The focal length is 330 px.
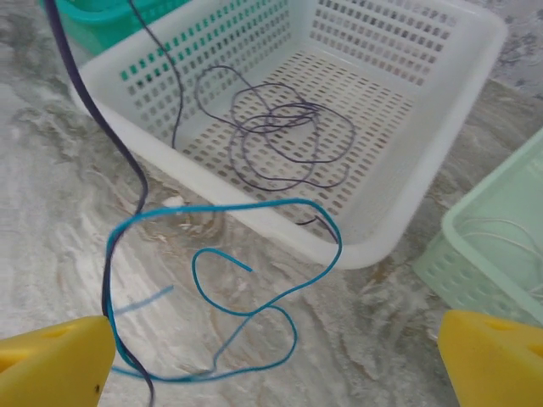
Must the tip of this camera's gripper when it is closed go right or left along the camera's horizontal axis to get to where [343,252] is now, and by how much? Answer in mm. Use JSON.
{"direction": "right", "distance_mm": 38}

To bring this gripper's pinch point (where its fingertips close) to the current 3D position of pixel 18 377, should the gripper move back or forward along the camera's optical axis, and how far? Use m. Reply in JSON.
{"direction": "back", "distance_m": 0.031}

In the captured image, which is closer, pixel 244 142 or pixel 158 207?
pixel 158 207

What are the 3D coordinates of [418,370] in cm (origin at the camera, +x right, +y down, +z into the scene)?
(11.1, 12.7, 25.0)

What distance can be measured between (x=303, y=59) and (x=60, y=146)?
0.31 meters

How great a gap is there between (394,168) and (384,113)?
0.12m

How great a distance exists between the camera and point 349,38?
0.42 metres

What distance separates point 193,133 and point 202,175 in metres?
0.17

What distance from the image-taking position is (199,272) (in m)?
0.28

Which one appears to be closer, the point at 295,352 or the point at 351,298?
the point at 295,352

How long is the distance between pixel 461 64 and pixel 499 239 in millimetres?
183

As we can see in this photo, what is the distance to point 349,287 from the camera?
0.925ft

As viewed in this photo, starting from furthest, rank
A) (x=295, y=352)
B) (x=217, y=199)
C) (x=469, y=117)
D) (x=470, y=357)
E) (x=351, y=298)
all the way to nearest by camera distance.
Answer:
(x=469, y=117) → (x=351, y=298) → (x=295, y=352) → (x=217, y=199) → (x=470, y=357)

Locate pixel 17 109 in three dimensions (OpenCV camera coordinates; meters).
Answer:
(-0.288, -0.106, 0.370)

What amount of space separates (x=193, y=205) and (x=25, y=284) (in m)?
0.15

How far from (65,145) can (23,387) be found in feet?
1.14

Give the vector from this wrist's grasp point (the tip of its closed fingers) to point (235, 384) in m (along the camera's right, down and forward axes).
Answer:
(-0.028, 0.095, 0.145)

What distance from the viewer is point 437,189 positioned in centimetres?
34.4

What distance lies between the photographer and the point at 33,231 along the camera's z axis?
11.54 inches

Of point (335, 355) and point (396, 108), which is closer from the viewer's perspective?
point (335, 355)

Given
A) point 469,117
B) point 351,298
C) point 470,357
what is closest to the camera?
point 470,357

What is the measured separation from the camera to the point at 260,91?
402 mm

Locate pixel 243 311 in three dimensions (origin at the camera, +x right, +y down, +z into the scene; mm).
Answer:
(-23, 87, 266)

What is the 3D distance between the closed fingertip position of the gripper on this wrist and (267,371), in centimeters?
17.5

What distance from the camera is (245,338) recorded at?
0.838ft

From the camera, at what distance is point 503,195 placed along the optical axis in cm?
33.8

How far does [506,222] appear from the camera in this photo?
0.32 meters
